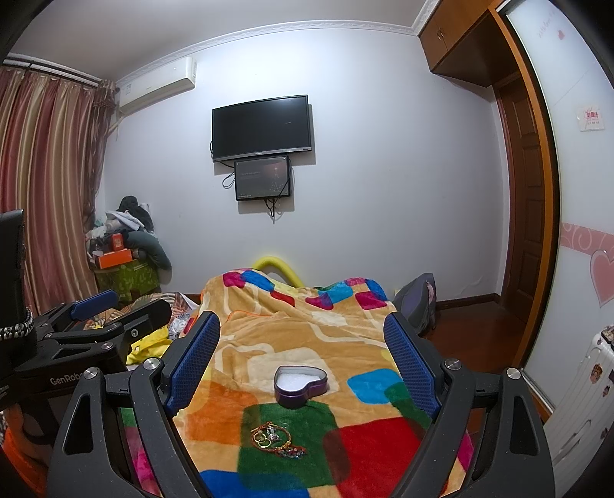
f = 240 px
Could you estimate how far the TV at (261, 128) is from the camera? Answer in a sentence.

That's 1.50 metres.

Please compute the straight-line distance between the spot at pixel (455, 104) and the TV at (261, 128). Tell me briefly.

roughly 1.62 metres

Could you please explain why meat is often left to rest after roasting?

Resting lets the juices settle back into the meat, so it stays moister when sliced.

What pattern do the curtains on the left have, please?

Vertical stripes

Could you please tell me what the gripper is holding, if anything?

Nothing, it's empty

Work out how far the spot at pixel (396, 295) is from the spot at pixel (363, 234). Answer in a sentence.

That's roughly 0.53 metres.

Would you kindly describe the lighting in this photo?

The room is lit rather dimly, though its main features are still clear.

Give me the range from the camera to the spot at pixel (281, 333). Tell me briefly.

Depth: 0.58 metres.

